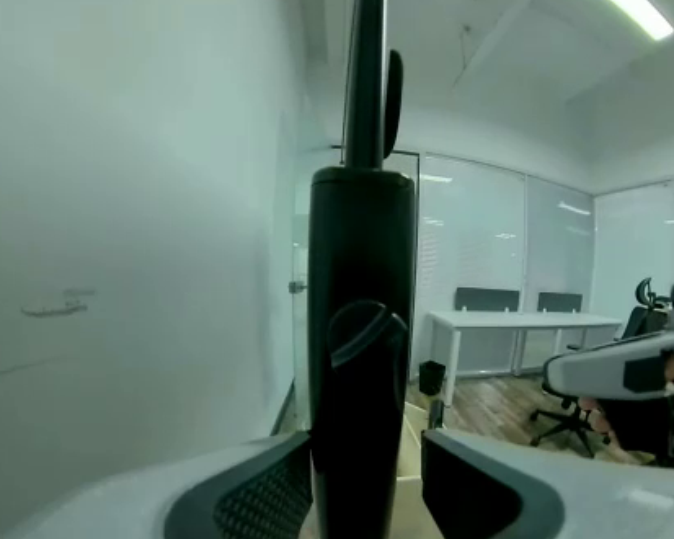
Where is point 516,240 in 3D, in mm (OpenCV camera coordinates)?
(1964, -389, 2343)

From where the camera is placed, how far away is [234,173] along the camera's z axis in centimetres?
99.7

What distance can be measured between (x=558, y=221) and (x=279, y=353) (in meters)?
3.378

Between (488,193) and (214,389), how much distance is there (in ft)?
9.461

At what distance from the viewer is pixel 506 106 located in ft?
7.636

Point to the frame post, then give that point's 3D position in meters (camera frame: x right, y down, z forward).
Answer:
(361, 325), at (0.007, 0.016, 0.067)

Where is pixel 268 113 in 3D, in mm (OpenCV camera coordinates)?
(-394, -883, 1315)

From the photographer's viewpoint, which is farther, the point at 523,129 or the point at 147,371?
the point at 523,129

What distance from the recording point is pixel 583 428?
44.54 inches

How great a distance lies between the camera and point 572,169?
228.5cm

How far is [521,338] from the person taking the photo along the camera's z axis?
7.460ft

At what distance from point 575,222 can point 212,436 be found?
3971 millimetres

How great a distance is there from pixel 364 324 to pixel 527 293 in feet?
10.304

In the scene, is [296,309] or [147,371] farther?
[296,309]

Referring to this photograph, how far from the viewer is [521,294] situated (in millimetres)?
2331

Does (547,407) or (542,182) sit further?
(542,182)

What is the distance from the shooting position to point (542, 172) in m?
2.310

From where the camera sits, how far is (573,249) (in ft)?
7.540
